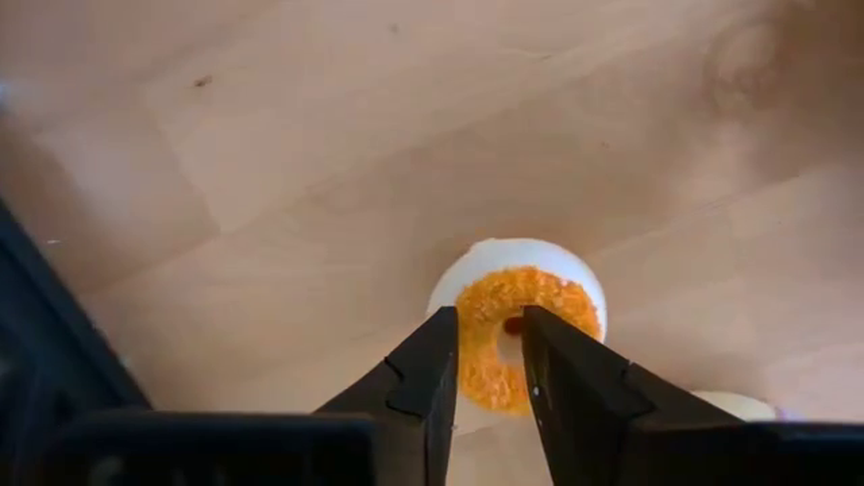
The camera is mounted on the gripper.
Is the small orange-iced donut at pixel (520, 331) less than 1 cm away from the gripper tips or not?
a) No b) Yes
a) No
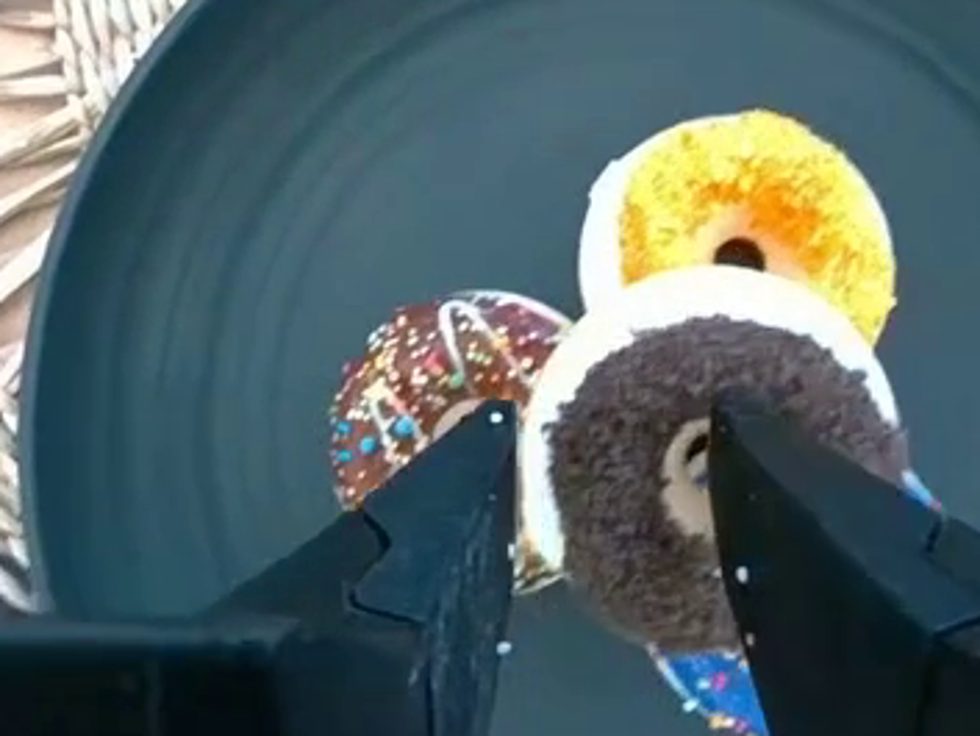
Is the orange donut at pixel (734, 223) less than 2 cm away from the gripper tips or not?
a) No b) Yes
a) No
